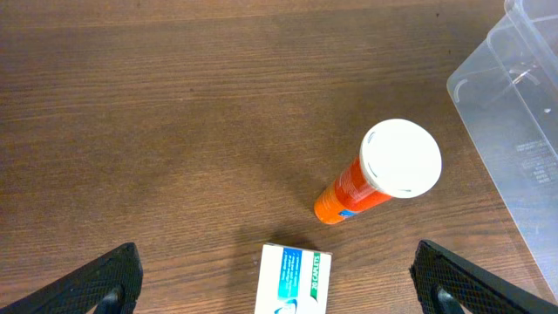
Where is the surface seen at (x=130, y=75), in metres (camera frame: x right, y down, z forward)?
(-0.150, -0.083, 0.283)

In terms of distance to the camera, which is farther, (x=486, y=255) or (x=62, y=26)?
(x=62, y=26)

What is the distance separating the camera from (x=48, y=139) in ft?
0.836

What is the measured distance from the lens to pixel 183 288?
0.720 ft

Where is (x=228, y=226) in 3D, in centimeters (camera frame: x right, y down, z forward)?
(-4.3, 5.7, 23.7)

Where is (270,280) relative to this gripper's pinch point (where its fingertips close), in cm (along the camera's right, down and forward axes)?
(-0.6, 5.2, 10.3)

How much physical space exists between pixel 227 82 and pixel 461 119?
24.0 cm

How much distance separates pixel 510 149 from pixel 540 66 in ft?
0.233

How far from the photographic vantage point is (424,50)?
0.313m

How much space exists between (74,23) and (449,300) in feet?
1.296

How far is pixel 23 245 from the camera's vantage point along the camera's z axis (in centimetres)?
22.4

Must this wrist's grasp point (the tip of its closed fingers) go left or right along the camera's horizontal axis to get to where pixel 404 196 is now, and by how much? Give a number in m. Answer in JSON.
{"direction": "right", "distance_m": 0.052}

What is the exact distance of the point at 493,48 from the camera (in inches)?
9.14

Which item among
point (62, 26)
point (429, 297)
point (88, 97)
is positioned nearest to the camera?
point (429, 297)

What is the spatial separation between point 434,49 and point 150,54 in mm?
309

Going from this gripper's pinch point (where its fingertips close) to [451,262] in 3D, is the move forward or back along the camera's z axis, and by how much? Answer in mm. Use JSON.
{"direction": "back", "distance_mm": 19}

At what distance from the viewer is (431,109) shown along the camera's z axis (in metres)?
0.287

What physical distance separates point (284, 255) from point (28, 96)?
0.934 ft

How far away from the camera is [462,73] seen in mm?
272

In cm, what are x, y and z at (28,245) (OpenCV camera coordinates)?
(-20.1, 7.0, 22.4)

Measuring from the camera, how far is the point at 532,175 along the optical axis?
224 mm

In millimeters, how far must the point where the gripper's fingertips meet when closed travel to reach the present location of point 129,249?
47

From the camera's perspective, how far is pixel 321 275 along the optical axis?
20.3cm

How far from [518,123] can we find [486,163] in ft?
0.172

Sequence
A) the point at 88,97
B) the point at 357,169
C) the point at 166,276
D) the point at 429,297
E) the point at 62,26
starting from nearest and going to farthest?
1. the point at 429,297
2. the point at 357,169
3. the point at 166,276
4. the point at 88,97
5. the point at 62,26

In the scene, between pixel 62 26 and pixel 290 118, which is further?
pixel 62 26

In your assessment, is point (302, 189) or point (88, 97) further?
point (88, 97)
